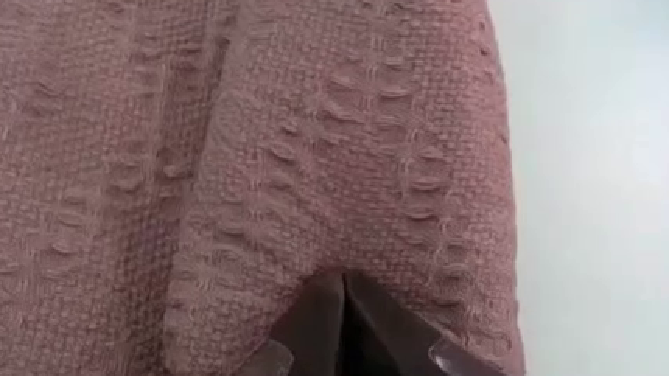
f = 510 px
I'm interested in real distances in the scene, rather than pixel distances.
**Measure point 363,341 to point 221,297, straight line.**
approx. 1.4 inches

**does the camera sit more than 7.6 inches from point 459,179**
nope

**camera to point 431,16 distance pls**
approx. 4.6 inches

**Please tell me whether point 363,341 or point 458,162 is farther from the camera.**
point 458,162

